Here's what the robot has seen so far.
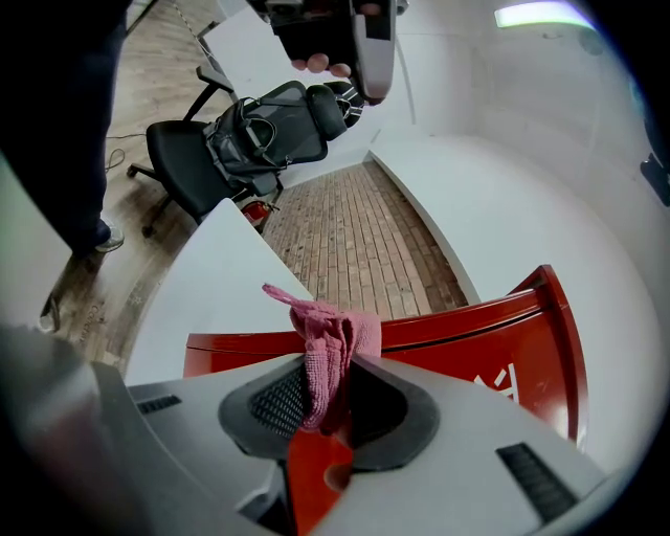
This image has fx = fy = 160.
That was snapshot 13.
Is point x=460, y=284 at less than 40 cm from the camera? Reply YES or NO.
NO.
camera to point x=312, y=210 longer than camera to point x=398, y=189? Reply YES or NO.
YES.
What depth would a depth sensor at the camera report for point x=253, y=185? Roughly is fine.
~53 cm.
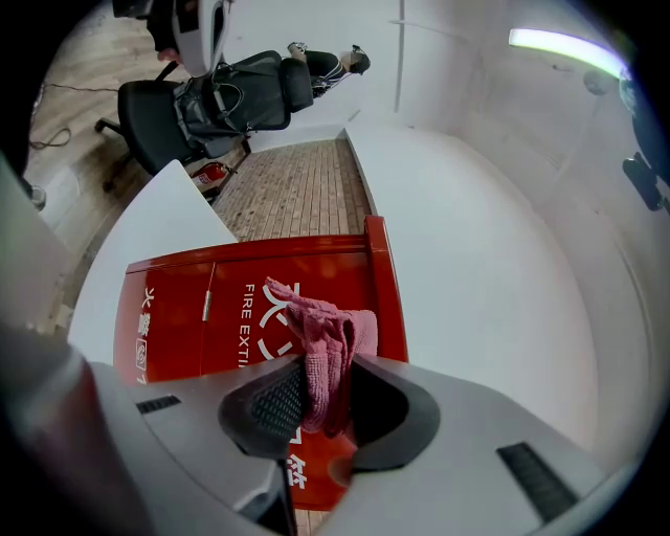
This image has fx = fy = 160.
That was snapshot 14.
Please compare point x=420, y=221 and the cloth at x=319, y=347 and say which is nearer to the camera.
The cloth at x=319, y=347.
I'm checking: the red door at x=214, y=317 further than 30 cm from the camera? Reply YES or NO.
NO.
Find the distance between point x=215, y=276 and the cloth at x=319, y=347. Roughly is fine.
~17 cm.
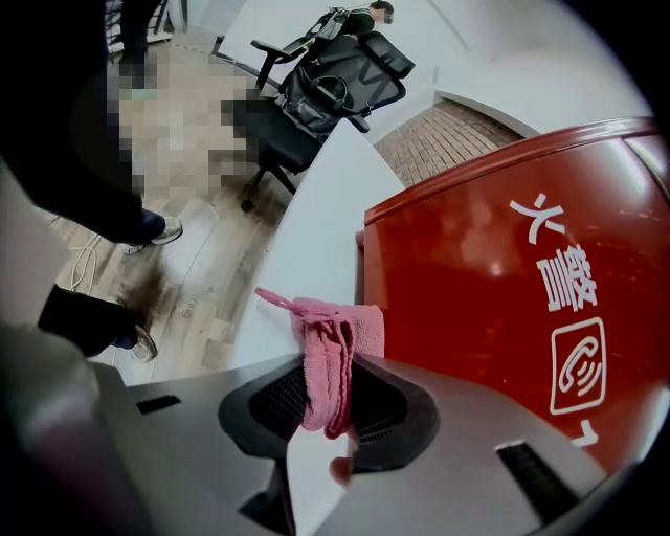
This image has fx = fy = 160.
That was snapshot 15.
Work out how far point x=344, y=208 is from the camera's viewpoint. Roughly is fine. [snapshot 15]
~20 cm.
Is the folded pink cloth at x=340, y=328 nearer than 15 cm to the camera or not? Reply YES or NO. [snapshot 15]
YES.
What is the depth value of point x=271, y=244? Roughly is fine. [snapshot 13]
~132 cm.
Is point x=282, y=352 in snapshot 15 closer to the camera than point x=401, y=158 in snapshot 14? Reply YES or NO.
YES.
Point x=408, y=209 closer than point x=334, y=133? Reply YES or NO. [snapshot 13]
NO.
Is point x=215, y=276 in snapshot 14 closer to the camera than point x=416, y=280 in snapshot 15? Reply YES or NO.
NO.
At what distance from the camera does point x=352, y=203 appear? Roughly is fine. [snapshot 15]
~21 cm.
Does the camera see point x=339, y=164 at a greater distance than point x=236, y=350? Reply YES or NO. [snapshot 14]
YES.
